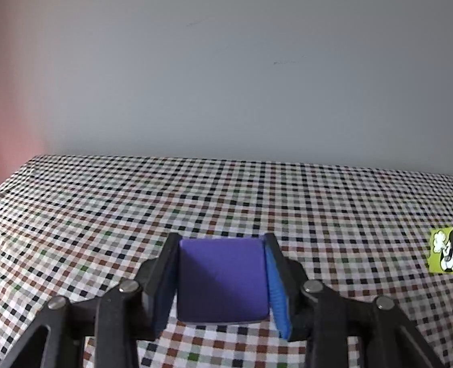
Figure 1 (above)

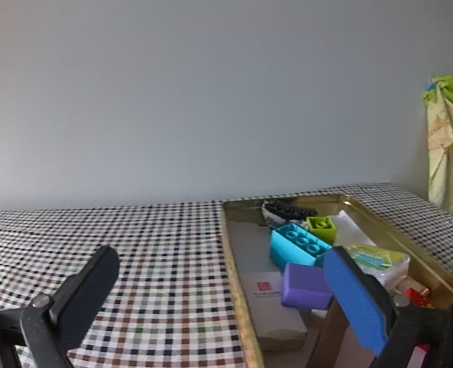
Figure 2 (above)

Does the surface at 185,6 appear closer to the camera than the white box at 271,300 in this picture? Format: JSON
{"result": false}
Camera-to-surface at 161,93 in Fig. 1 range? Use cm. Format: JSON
{"result_cm": 54.0}
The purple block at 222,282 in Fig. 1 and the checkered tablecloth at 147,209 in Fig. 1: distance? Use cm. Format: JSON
{"result_cm": 37.5}
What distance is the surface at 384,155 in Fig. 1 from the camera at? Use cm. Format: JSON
{"result_cm": 53.2}
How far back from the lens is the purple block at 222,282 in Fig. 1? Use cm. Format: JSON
{"result_cm": 10.4}
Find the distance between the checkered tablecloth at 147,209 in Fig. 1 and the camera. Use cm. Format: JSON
{"result_cm": 44.9}
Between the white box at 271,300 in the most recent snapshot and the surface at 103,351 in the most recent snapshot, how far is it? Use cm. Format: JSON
{"result_cm": 15.6}
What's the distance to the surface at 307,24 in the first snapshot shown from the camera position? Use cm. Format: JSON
{"result_cm": 41.8}
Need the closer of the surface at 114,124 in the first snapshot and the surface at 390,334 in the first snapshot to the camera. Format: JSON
{"result": "surface at 390,334 in the first snapshot"}
